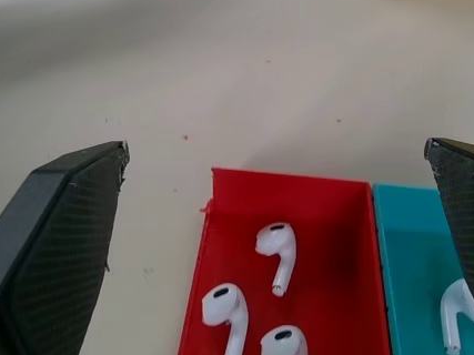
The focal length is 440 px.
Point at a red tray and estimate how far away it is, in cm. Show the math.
Pixel: (334, 302)
Endpoints: (192, 280), (381, 280)
Apparent size = 381 - 192 = 189 px
Actual size ≈ 7.9 cm
Distance from the camera = focal length * actual size / apparent size = 440 * 7.9 / 189 = 18.4 cm
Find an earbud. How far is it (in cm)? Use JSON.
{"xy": [223, 303], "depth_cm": 16.9}
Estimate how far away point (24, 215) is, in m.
0.066
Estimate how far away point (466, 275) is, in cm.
8.6
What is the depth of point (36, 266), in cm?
6.1
